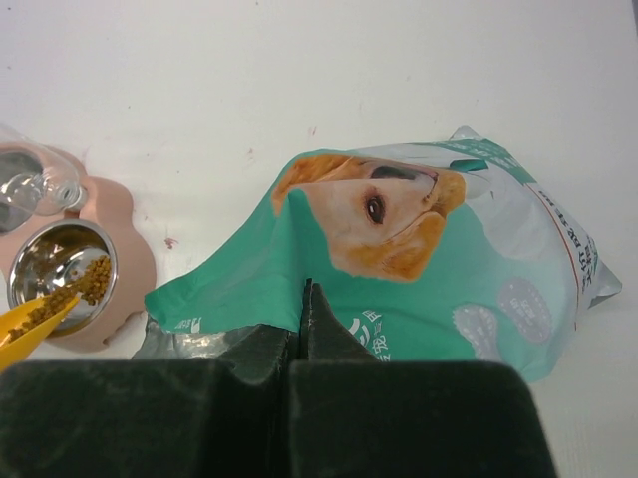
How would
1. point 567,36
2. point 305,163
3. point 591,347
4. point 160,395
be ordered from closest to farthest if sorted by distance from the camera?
point 160,395
point 305,163
point 591,347
point 567,36

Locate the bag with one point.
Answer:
[429,270]

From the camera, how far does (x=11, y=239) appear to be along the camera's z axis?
45.3 cm

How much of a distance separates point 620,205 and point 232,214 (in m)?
0.441

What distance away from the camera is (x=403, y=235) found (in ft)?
0.612

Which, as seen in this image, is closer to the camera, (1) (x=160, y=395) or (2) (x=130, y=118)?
(1) (x=160, y=395)

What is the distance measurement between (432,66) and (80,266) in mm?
506

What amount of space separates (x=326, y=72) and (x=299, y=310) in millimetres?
471

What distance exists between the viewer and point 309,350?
8.5 cm

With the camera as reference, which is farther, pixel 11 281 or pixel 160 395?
pixel 11 281

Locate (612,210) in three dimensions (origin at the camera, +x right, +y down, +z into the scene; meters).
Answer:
(0.319, -0.033, 0.424)

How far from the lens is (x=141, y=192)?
506 millimetres

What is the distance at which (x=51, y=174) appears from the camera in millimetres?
439

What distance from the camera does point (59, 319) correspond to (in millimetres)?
406

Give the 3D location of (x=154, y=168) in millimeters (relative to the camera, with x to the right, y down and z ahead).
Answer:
(-221, -95, 513)

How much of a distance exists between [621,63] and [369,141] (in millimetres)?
317

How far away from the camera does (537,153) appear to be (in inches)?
17.77

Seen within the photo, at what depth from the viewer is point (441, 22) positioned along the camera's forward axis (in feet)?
1.693
